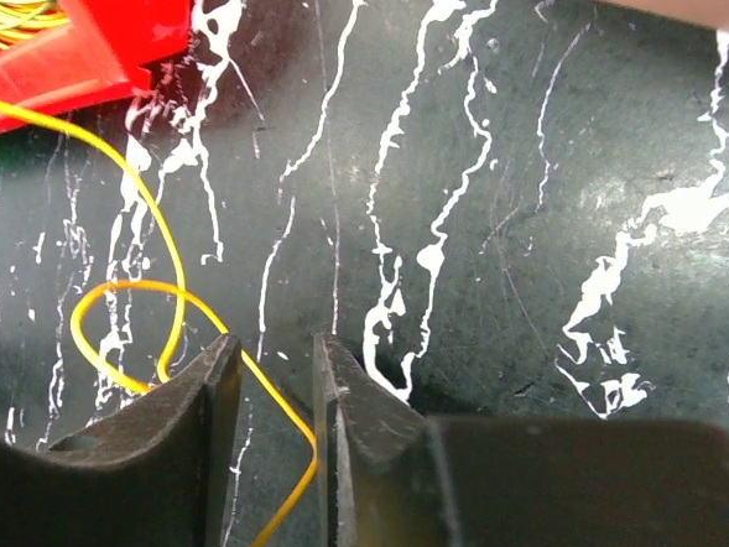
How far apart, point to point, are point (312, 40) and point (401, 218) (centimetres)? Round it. Approximately 7 centimetres
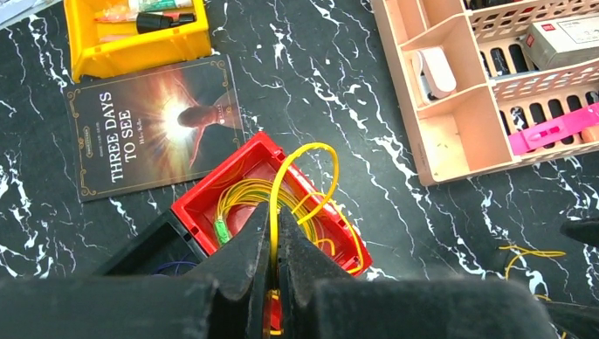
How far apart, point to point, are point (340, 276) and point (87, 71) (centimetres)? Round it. Approximately 46 centimetres
